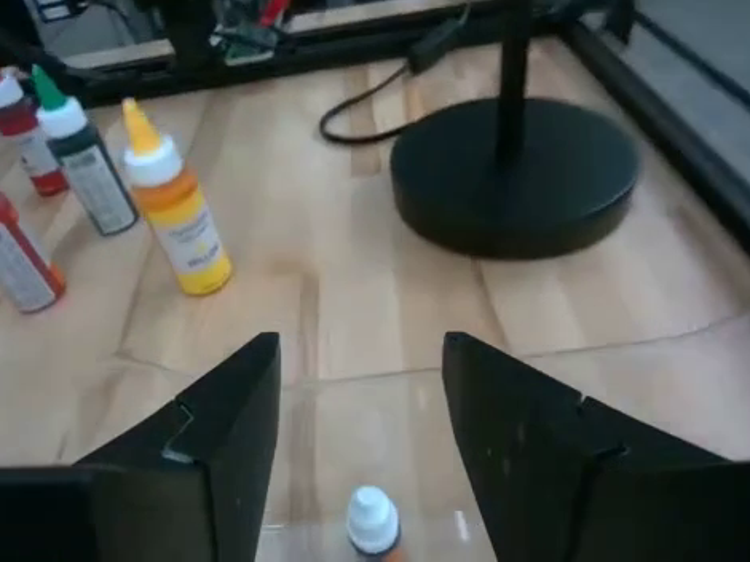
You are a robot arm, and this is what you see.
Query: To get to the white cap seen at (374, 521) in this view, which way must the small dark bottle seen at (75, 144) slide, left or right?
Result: right
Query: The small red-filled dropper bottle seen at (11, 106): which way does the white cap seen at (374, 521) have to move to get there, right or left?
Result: left
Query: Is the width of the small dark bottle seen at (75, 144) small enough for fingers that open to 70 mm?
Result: yes
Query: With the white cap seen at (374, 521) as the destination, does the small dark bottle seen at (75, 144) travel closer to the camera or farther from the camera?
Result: closer
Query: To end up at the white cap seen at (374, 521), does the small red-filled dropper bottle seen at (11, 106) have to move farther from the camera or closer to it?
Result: closer
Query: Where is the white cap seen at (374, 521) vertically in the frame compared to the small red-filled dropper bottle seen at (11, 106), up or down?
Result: down
